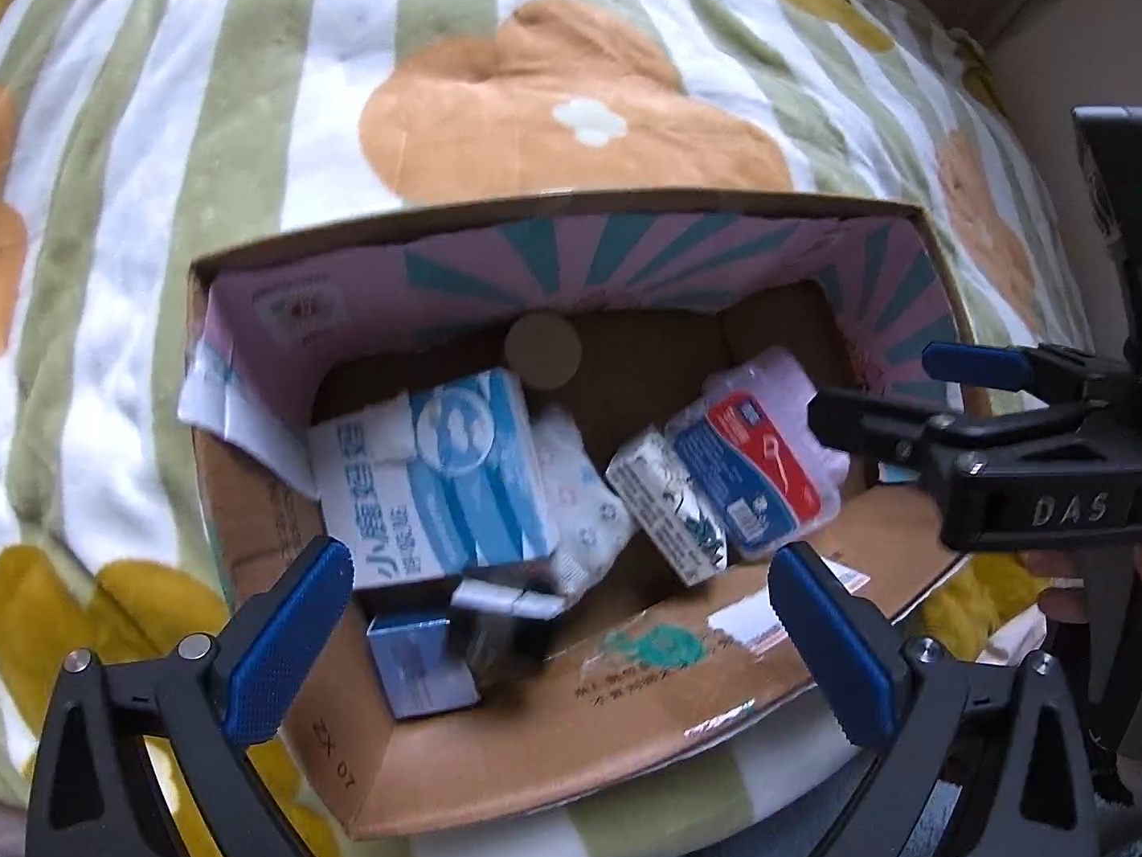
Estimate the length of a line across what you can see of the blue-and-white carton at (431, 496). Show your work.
Real size ≈ 6.9 cm
Edge pixels: (407, 394), (451, 574)
Size in the image = √((451 − 407)² + (574 − 394)²) = 185 px
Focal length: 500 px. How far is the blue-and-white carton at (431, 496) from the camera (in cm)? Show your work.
Distance from the camera = focal length × real size / size in the image = 500 × 6.9 / 185 = 18.6 cm
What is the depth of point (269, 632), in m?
0.076
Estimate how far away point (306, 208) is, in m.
0.204
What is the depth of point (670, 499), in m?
0.195
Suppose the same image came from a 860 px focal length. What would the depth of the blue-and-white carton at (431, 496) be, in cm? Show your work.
Distance from the camera = focal length × real size / size in the image = 860 × 6.9 / 185 = 32.1 cm
